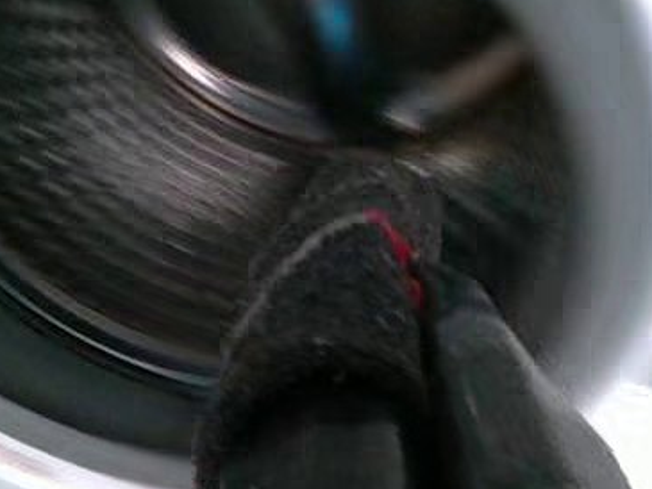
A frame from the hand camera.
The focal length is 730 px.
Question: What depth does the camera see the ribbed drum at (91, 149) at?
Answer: ~57.3 cm

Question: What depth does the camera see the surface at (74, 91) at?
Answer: ~57.3 cm

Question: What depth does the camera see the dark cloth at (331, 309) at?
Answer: ~6.1 cm

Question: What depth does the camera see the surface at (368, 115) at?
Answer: ~70.3 cm

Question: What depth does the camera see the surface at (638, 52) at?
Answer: ~20.8 cm

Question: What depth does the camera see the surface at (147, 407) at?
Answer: ~41.7 cm

